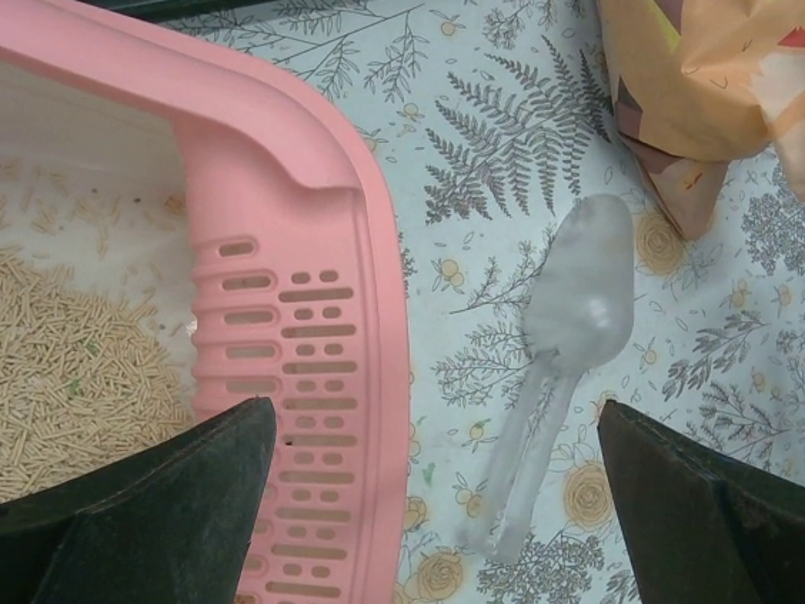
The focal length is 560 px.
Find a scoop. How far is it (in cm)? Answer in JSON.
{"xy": [578, 314], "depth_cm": 30.9}
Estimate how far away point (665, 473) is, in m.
0.109
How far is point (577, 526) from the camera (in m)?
0.341
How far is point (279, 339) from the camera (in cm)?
19.4
